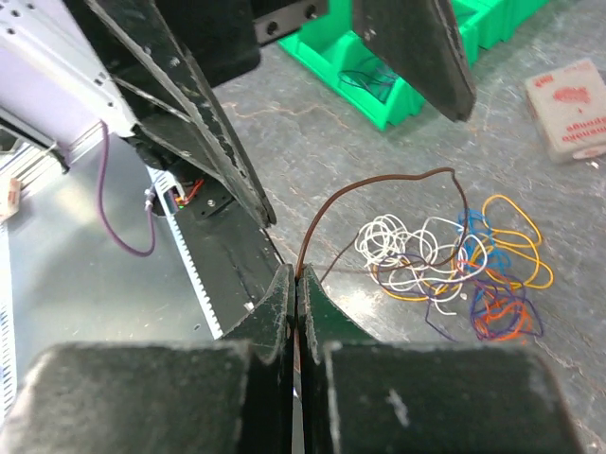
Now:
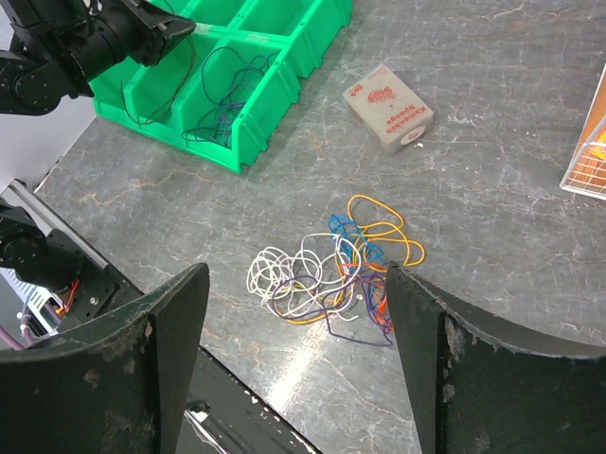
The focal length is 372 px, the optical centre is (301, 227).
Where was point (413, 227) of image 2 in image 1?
[549, 249]
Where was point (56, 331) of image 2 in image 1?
[173, 217]
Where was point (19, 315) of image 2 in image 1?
[146, 191]
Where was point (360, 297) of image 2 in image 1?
[464, 296]
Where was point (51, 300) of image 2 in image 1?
[174, 188]
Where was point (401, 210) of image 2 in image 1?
[543, 227]
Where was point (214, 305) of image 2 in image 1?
[317, 249]
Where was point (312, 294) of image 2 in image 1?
[417, 275]
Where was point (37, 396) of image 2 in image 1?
on the gripper
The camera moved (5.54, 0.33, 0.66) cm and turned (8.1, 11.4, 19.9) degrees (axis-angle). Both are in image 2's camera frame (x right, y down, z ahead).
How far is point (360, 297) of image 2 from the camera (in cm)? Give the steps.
Match in image 1: (464, 296)
Lens distortion: small
Corrected for the turn = (464, 296) rotated by (-8.1, -11.4, -19.9) degrees = (408, 299)
Disparity in x = 408 - 360 = 48 px
Pixels from centre = 408 - 301 = 107 px
Depth = (focal length * move right - pixels from centre * move ahead) / disparity = (372 * 5.54 - 107 * 0.66) / 48 = (2060.88 - 70.62) / 48 = 1990.26 / 48 = 41.5 cm
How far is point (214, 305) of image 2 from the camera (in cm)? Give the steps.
Match in image 1: (317, 249)
Lens distortion: small
Corrected for the turn = (317, 249) rotated by (-8.1, -11.4, -19.9) degrees = (260, 308)
Disparity in x = 260 - 214 = 46 px
Pixels from centre = 260 - 301 = -41 px
Depth = (focal length * move right - pixels from centre * move ahead) / disparity = (372 * 5.54 - (-41) * 0.66) / 46 = (2060.88 - (-27.06)) / 46 = 2087.94 / 46 = 45.4 cm
